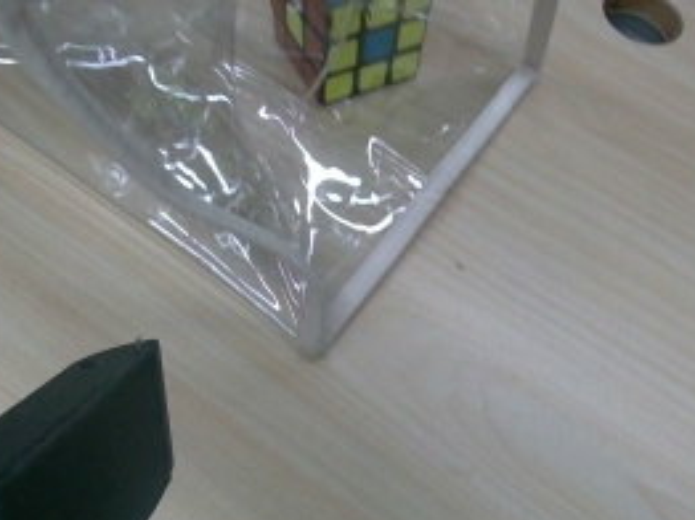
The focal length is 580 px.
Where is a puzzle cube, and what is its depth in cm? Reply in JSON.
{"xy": [351, 41], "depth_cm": 25.7}
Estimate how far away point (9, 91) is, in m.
0.27
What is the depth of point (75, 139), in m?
0.26
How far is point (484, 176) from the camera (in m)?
0.28
